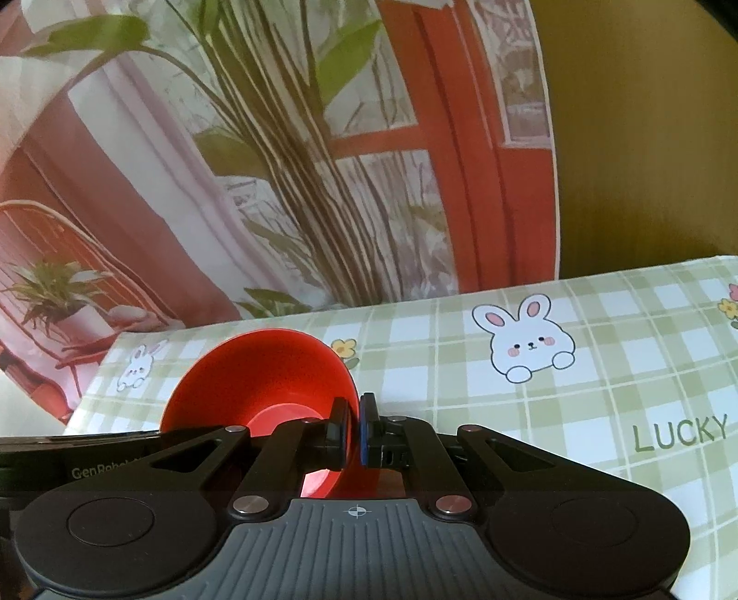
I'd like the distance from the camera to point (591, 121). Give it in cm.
Roughly 19.4 centimetres

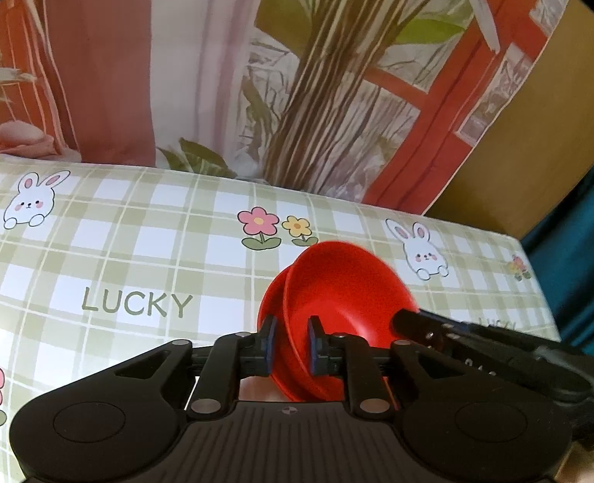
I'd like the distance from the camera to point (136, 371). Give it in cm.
Roughly 6.9 centimetres

